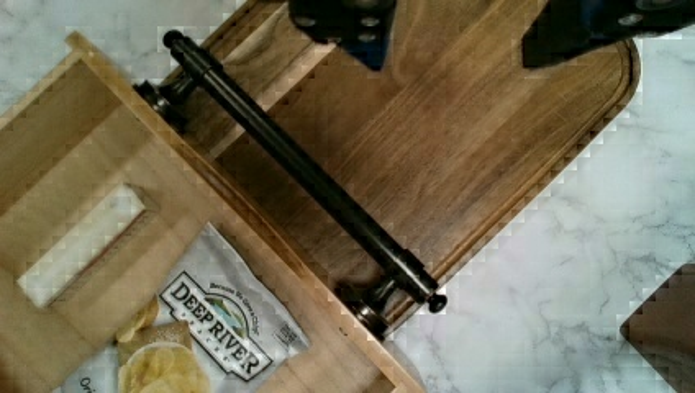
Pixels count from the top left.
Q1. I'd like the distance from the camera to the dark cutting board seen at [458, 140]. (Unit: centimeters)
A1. Approximately 45.2 cm.

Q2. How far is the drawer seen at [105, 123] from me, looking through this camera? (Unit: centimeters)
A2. Close to 44.6 cm.

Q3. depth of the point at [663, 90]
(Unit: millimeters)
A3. I'd say 460 mm.

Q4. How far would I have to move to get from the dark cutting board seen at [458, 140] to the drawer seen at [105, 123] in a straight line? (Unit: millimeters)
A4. My estimate is 311 mm.

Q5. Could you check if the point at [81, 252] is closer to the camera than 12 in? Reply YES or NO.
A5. NO

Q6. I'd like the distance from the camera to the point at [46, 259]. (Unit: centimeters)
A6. Around 39.6 cm.

